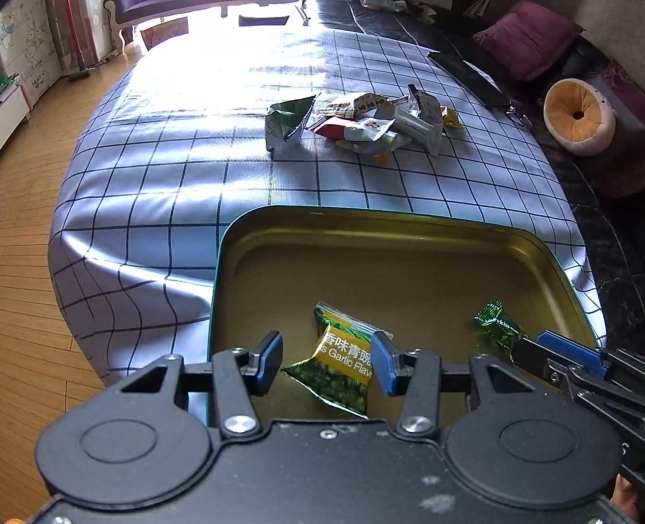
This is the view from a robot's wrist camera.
Operator: Is the spot at pixel <265, 455> or the spot at pixel <220, 362> the nearer one? Use a full sentence.
Robot: Of the spot at pixel <265, 455> and the spot at pixel <220, 362>, the one in front from the camera's view is the spot at pixel <265, 455>.
Operator: Looking at this photo, is the spot at pixel <193, 232> farther from the camera than the spot at pixel <498, 257>? Write 1 for yes and 0 for no.
Robot: 0
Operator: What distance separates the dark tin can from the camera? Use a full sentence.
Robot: I can't find the dark tin can in this picture.
Operator: Locate the pea packet and estimate the distance from the camera (m).
Robot: <343, 363>, 0.157 metres
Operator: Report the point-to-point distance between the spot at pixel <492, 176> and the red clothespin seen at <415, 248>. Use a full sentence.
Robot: I can't spot any red clothespin.
